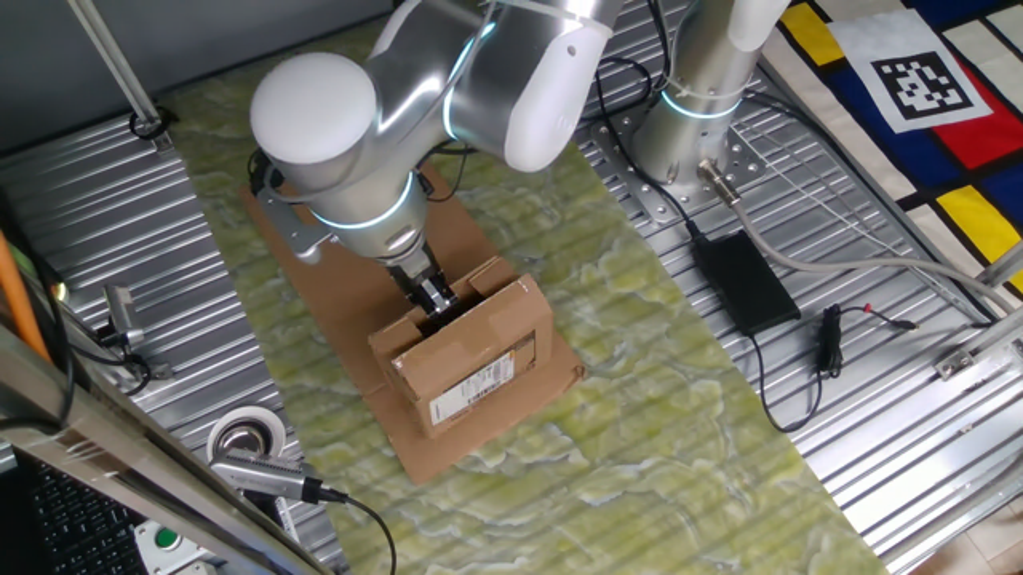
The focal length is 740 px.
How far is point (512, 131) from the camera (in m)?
0.563
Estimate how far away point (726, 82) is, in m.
1.015
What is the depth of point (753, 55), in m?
0.989
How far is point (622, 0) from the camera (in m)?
0.572
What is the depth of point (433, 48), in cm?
56.6
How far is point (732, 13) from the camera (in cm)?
90.0
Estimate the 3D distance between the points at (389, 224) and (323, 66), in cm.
18.0
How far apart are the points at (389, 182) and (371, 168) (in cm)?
3.5
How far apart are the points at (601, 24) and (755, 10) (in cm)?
41.3
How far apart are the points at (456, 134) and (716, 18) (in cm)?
49.1
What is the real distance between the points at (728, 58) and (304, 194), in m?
0.633
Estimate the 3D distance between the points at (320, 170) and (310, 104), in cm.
6.2
